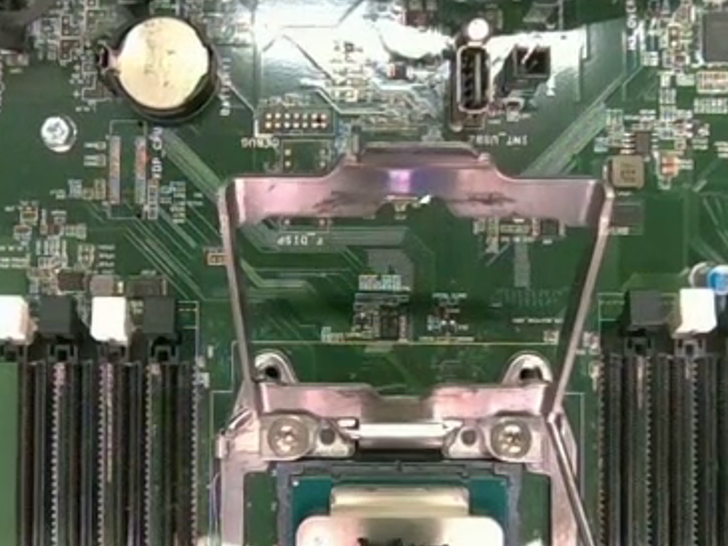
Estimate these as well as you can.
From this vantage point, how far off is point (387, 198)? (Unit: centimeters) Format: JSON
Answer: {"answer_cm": 16.9}
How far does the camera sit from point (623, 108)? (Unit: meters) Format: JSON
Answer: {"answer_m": 0.173}
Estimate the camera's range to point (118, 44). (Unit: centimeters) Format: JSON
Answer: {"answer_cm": 16.8}
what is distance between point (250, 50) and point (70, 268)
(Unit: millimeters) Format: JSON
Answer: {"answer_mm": 62}
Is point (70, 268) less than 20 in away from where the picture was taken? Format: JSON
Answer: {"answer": true}
